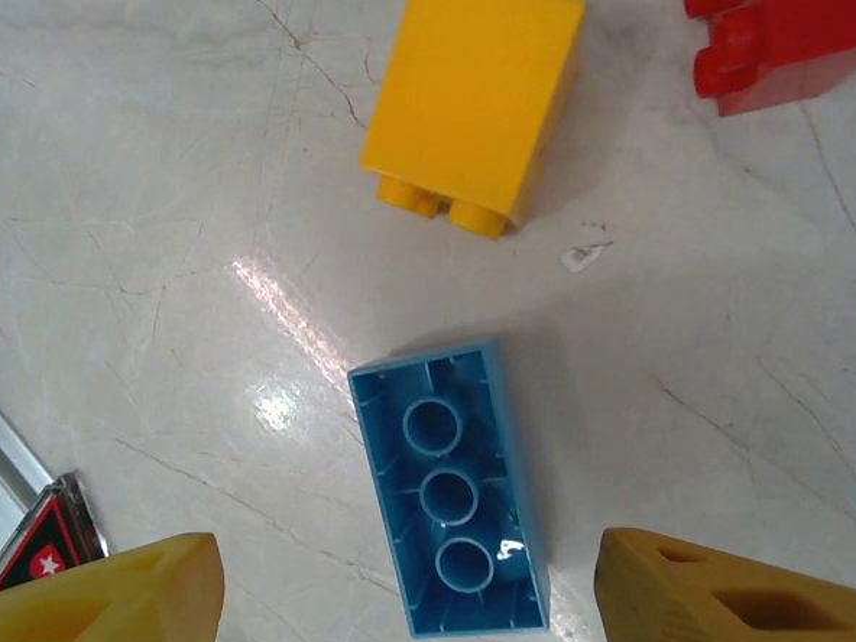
is the robot hand on the right or left of the red lego at [778, 51] in this shot?
Answer: left
Toward the blue lego at [431, 411], how far does the red lego at [778, 51] need to go in each camera direction: left/right, up/down, forward/back? Give it in meters. Count right and up and forward as positive.
Answer: -0.054, -0.062, 0.040
in this photo, which way does the yellow lego at [480, 75] have to slide to end up at the red lego at [778, 51]: right or left?
Answer: right
